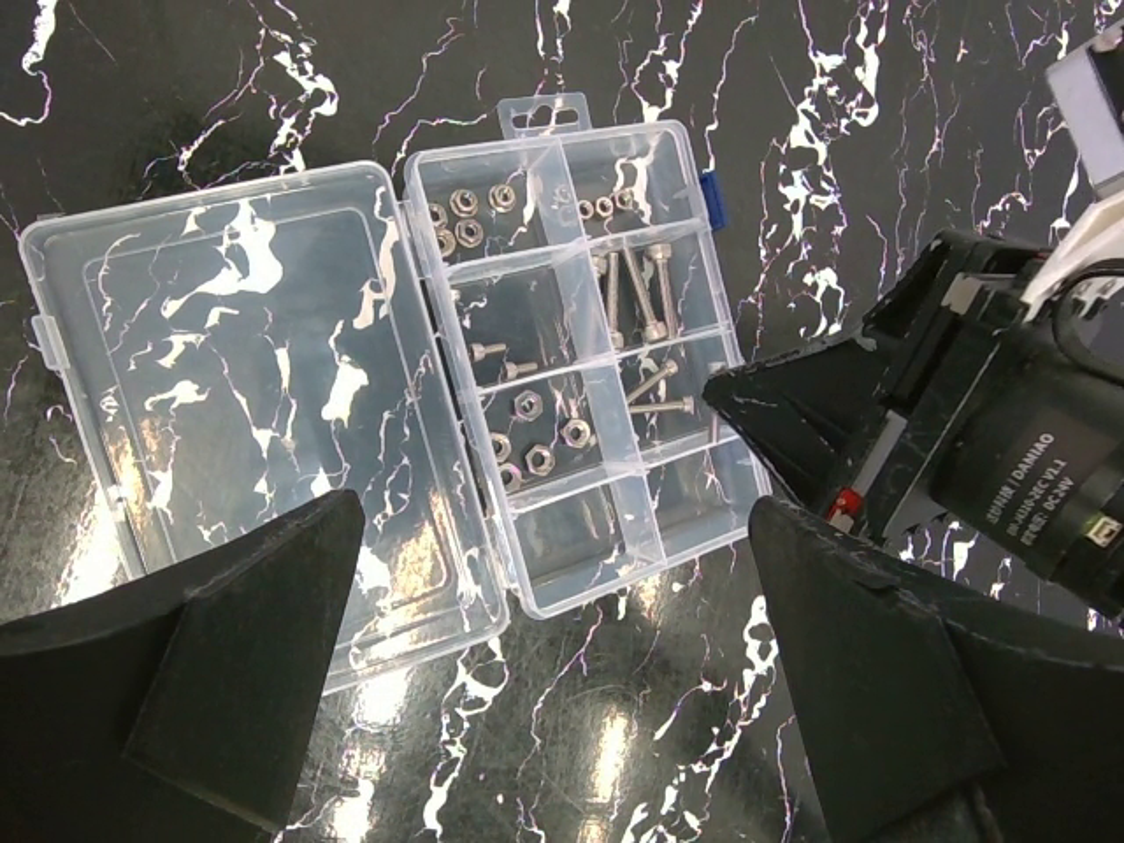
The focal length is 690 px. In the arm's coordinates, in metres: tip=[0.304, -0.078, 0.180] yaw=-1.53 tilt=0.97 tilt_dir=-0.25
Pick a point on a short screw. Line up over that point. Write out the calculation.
Short screw: at (661, 250)
Where the gripper would land: (413, 484)
Error right in the image ≈ 0.118 m
Error up in the image ≈ 0.117 m
Image right, in the arm's axes = (cos(yaw), sin(yaw)) = (cos(-1.53), sin(-1.53)) = (0.041, -0.999)
Image up, in the arm's axes = (-sin(yaw), cos(yaw)) = (0.999, 0.041)
Move = error right × image right + error up × image up = 0.118 × (0.041, -0.999) + 0.117 × (0.999, 0.041) = (0.122, -0.113) m
New position = tip + move = (0.304, -0.078) + (0.122, -0.113) = (0.426, -0.191) m
Distance to move = √(0.122² + (-0.113)²) = 0.166 m
Lined up to begin with (within 0.02 m)? 0.166 ≥ 0.02, so no
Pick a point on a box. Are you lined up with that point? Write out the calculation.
Box: at (267, 343)
Where the gripper would land: (413, 484)
Error right in the image ≈ -0.062 m
Error up in the image ≈ 0.060 m
Image right, in the arm's axes = (cos(yaw), sin(yaw)) = (cos(-1.53), sin(-1.53)) = (0.041, -0.999)
Image up, in the arm's axes = (-sin(yaw), cos(yaw)) = (0.999, 0.041)
Move = error right × image right + error up × image up = -0.062 × (0.041, -0.999) + 0.060 × (0.999, 0.041) = (0.057, 0.064) m
New position = tip + move = (0.304, -0.078) + (0.057, 0.064) = (0.361, -0.014) m
Distance to move = √(0.057² + 0.064²) = 0.086 m
Lined up (within 0.02 m)? 0.086 ≥ 0.02, so no
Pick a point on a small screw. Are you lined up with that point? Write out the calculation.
Small screw: at (654, 329)
Where the gripper would land: (413, 484)
Error right in the image ≈ 0.114 m
Error up in the image ≈ 0.077 m
Image right, in the arm's axes = (cos(yaw), sin(yaw)) = (cos(-1.53), sin(-1.53)) = (0.041, -0.999)
Image up, in the arm's axes = (-sin(yaw), cos(yaw)) = (0.999, 0.041)
Move = error right × image right + error up × image up = 0.114 × (0.041, -0.999) + 0.077 × (0.999, 0.041) = (0.082, -0.111) m
New position = tip + move = (0.304, -0.078) + (0.082, -0.111) = (0.386, -0.189) m
Distance to move = √(0.082² + (-0.111)²) = 0.138 m
Lined up (within 0.02 m)? 0.138 ≥ 0.02, so no
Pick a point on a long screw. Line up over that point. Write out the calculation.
Long screw: at (670, 367)
Where the gripper would land: (413, 484)
Error right in the image ≈ 0.129 m
Error up in the image ≈ 0.060 m
Image right, in the arm's axes = (cos(yaw), sin(yaw)) = (cos(-1.53), sin(-1.53)) = (0.041, -0.999)
Image up, in the arm's axes = (-sin(yaw), cos(yaw)) = (0.999, 0.041)
Move = error right × image right + error up × image up = 0.129 × (0.041, -0.999) + 0.060 × (0.999, 0.041) = (0.065, -0.126) m
New position = tip + move = (0.304, -0.078) + (0.065, -0.126) = (0.369, -0.204) m
Distance to move = √(0.065² + (-0.126)²) = 0.142 m
Lined up to begin with (within 0.02 m)? 0.142 ≥ 0.02, so no
